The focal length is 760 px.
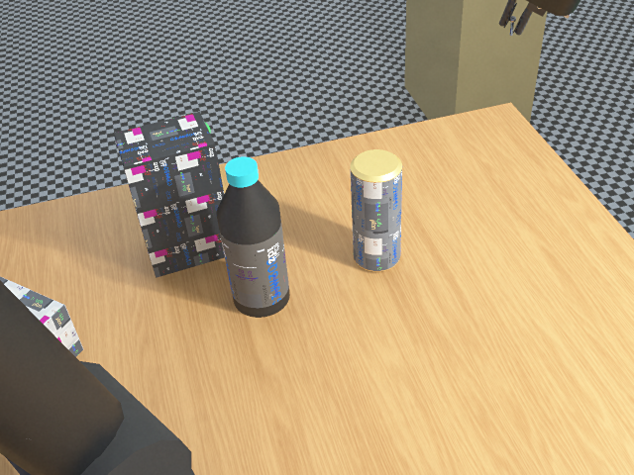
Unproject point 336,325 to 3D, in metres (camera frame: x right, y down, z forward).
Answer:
(0.020, 0.091, 0.786)

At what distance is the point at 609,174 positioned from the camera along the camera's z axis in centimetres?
211.5

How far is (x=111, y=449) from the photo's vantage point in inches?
19.89

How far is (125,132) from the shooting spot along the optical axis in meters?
0.792

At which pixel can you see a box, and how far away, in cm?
(174, 190), 78.7 cm

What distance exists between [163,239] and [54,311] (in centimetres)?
14.4

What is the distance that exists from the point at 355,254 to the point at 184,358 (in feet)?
0.714

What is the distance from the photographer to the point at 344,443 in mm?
682

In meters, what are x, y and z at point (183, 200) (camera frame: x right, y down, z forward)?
(-0.141, -0.039, 0.799)

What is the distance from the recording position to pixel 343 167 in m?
0.984

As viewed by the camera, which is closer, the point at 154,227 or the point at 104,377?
the point at 104,377

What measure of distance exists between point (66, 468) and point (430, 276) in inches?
18.01

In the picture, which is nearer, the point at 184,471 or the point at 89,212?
the point at 184,471

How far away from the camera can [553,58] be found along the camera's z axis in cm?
259.4

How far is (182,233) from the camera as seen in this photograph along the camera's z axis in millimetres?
826

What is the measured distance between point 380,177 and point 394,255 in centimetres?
11.4

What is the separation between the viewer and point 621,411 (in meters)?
0.690

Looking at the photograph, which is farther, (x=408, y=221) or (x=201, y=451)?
(x=408, y=221)
